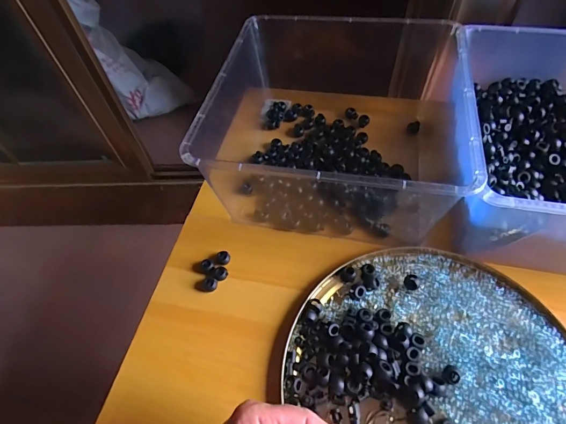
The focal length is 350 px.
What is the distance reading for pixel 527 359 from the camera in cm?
34.6

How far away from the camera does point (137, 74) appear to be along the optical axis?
1.233m

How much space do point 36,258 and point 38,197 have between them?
0.229 meters

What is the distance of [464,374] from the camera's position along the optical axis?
343mm

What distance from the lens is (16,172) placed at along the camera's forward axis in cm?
117.5

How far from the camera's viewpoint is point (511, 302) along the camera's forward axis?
0.384 meters

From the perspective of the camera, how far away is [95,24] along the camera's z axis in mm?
1127

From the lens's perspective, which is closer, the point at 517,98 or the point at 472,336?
the point at 472,336

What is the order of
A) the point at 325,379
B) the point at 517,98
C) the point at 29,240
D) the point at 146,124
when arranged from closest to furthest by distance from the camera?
the point at 325,379 < the point at 517,98 < the point at 29,240 < the point at 146,124

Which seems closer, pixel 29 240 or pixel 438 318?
pixel 438 318

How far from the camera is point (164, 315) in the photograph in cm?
41.0

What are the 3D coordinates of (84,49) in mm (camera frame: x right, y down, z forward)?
(-467, -382, 822)

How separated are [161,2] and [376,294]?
151.3 cm

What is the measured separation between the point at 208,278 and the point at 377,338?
20.6 centimetres

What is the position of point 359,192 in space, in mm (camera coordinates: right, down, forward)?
(104, -26, 473)

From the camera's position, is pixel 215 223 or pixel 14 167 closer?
pixel 215 223

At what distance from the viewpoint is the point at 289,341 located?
0.373m

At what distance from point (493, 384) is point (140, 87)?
1305 millimetres

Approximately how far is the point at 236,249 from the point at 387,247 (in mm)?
195

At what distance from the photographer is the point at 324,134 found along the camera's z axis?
553mm

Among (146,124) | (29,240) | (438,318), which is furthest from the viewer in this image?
(146,124)

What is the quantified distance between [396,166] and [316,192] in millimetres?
127

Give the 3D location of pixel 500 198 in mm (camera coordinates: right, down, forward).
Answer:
(189, -12, 304)
